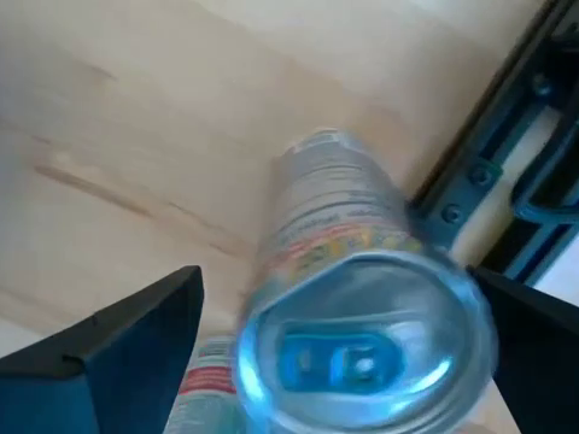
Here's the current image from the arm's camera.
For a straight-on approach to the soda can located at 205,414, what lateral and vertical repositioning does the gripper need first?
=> left: 5.5 cm, down: 9.3 cm
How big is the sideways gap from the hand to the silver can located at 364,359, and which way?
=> right: 0.3 cm
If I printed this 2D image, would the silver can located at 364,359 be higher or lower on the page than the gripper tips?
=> lower
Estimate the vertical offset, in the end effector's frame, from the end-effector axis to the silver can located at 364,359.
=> down: 0.2 cm
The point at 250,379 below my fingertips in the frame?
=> yes
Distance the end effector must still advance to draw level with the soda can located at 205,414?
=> about 4.1 cm
